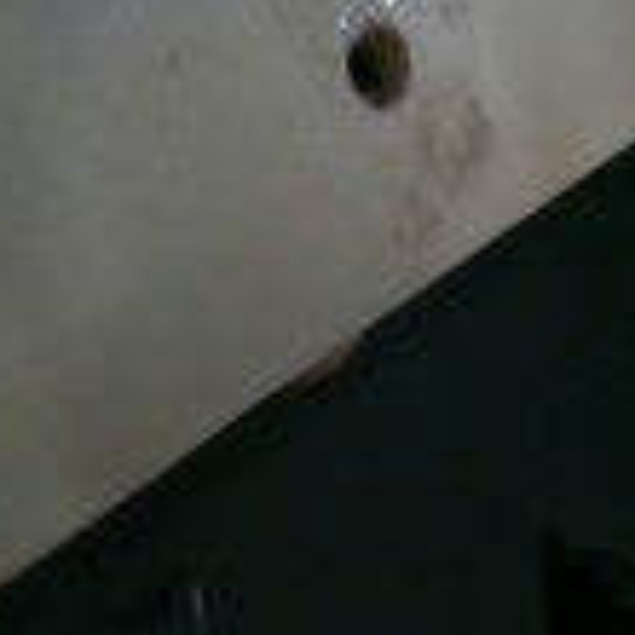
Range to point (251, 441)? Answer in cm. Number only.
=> 24.4
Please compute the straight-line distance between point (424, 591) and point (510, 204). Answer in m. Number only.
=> 0.157
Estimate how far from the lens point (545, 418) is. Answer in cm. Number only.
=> 28.7
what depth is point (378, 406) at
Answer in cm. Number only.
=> 26.1
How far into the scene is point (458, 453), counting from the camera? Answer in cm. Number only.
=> 27.3
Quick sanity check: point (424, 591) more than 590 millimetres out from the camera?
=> No.
